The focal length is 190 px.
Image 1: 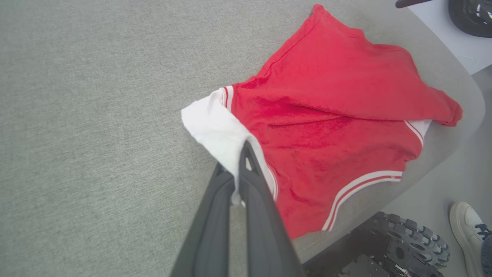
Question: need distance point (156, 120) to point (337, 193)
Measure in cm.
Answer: 23 cm

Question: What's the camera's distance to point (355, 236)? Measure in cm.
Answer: 54 cm

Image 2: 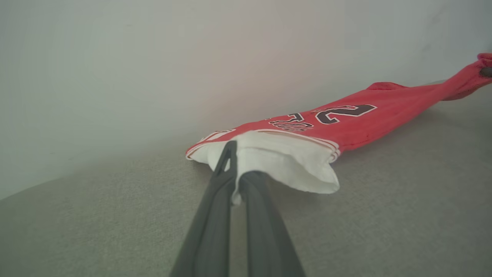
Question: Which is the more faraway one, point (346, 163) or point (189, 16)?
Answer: point (189, 16)

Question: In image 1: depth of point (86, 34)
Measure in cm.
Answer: 24 cm

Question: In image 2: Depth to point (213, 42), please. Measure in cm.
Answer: 39 cm

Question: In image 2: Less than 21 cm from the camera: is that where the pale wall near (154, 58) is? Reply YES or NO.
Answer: NO

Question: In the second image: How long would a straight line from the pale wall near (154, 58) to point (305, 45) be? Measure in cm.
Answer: 34 cm

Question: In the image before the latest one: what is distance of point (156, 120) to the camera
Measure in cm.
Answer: 21 cm

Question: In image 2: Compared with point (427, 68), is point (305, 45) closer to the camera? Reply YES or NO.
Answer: YES

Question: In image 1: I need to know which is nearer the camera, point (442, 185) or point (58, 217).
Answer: point (58, 217)

